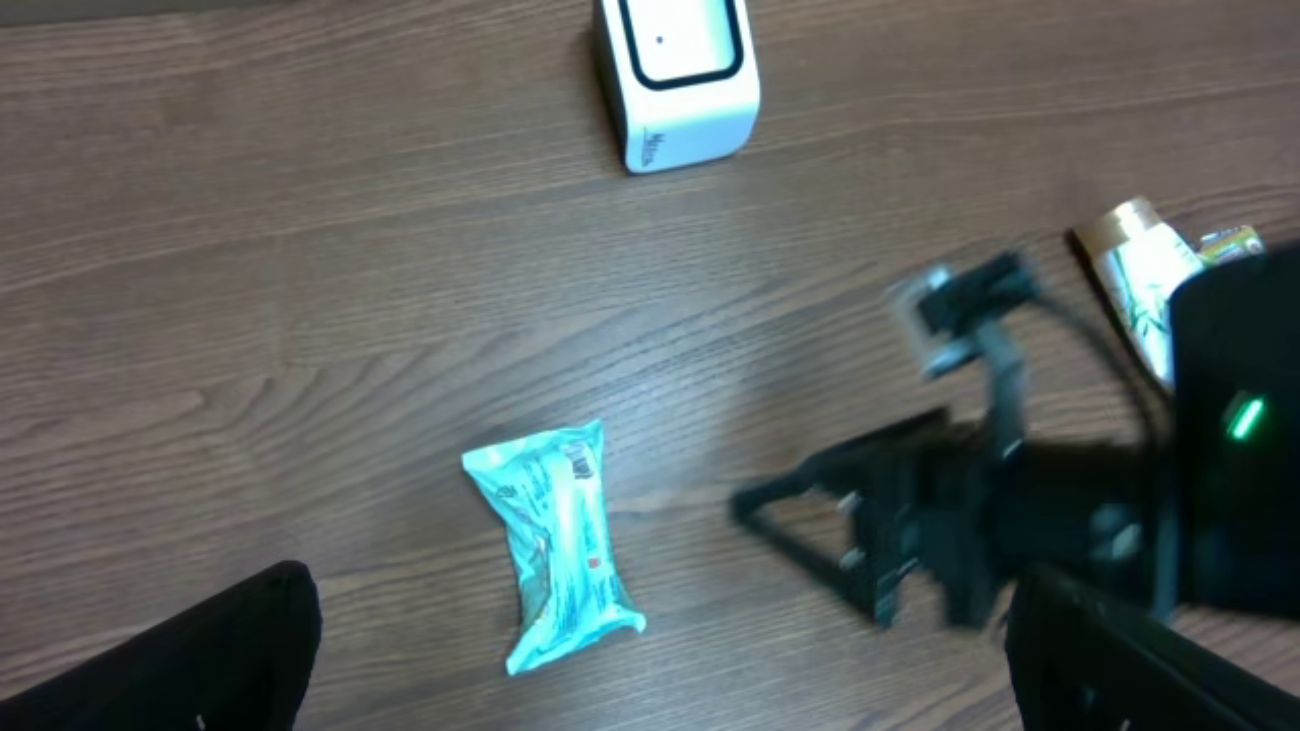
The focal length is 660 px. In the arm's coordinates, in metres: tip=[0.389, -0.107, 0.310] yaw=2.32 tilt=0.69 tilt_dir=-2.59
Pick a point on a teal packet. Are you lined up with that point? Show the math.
Teal packet: at (535, 474)
Going straight down, the gripper lands at: (567, 538)
Offset right in the picture ≈ -0.020 m
Offset up in the picture ≈ 0.036 m
Picture right, in the arm's axes = (cos(yaw), sin(yaw)) = (cos(2.32), sin(2.32)) = (-0.681, 0.732)
Picture up, in the arm's axes = (-sin(yaw), cos(yaw)) = (-0.732, -0.681)
Move = offset right × picture right + offset up × picture up = -0.020 × (-0.681, 0.732) + 0.036 × (-0.732, -0.681) = (-0.013, -0.039) m
New position = tip + move = (0.389, -0.107) + (-0.013, -0.039) = (0.376, -0.146) m
Length of the move = √((-0.013)² + (-0.039)²) = 0.041 m
Lined up (within 0.02 m)? 0.041 ≥ 0.02, so no
